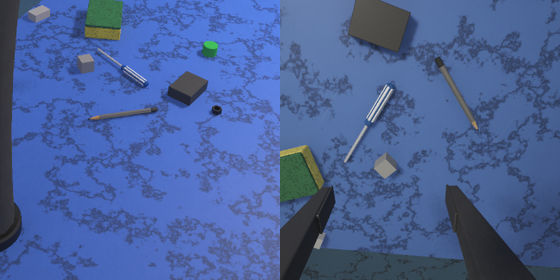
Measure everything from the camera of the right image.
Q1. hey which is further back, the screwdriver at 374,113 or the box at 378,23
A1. The screwdriver.

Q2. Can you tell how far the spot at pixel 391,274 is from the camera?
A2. Roughly 1663 millimetres.

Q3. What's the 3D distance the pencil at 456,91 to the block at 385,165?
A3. Roughly 146 millimetres.

